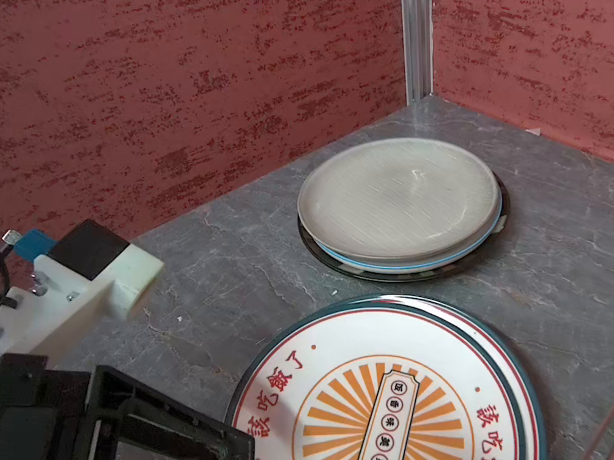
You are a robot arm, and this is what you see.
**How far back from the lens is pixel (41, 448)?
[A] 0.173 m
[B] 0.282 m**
A

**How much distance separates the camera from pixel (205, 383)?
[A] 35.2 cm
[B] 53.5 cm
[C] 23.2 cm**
A

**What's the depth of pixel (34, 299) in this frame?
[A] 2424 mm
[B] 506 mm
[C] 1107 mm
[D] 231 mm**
D

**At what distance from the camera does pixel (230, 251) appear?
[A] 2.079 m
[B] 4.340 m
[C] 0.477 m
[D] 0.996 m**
C

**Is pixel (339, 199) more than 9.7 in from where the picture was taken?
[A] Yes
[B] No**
A

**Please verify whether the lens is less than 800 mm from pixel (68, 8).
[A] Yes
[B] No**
A

